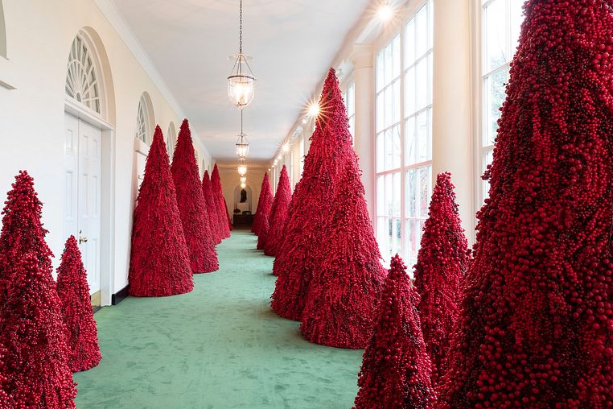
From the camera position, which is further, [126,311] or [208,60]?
[208,60]

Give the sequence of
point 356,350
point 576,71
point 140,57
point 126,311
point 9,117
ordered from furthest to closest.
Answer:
point 140,57 → point 126,311 → point 356,350 → point 9,117 → point 576,71

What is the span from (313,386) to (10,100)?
9.31 ft

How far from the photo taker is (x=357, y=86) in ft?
23.3

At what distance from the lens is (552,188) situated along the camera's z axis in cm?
133

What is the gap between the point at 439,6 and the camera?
13.0 feet

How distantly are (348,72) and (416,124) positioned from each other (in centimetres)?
320

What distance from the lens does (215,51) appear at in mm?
7051

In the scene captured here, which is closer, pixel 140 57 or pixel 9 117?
pixel 9 117

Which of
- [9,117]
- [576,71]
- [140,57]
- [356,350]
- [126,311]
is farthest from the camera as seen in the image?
[140,57]

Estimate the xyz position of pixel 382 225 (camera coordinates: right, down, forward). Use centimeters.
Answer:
(105, 29, 663)

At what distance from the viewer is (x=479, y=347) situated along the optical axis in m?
1.39

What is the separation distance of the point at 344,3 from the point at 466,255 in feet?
13.0

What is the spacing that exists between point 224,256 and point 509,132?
999 cm

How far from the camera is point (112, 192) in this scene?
5.70 m

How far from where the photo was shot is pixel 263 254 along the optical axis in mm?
11672

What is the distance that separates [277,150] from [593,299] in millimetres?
18439

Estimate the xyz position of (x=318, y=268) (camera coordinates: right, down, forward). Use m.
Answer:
(0.11, 0.58, 4.31)

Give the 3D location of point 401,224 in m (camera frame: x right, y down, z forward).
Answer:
(1.12, 0.24, 5.70)

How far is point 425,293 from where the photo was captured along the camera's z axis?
102 inches

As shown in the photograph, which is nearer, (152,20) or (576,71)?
(576,71)

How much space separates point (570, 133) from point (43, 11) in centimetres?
383

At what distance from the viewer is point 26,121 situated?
3289mm
